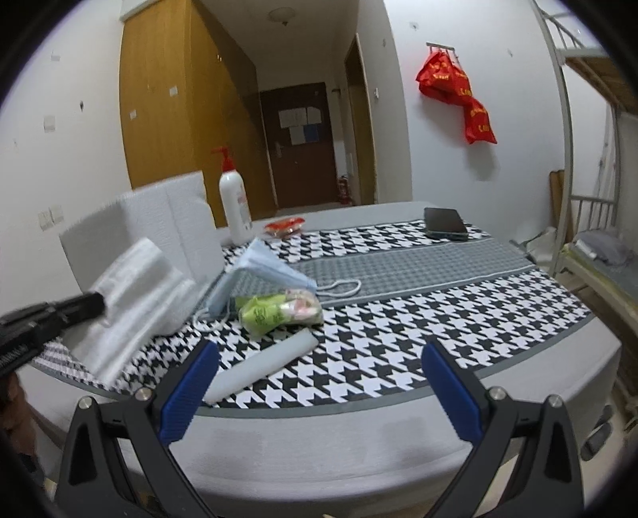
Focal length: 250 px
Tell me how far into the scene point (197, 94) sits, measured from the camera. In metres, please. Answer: 1.178 metres
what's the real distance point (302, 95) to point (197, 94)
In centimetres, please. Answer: 248.3 centimetres
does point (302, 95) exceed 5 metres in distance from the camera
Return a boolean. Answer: false
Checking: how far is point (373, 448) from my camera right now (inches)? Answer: 4.6 inches
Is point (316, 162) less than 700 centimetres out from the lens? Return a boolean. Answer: true
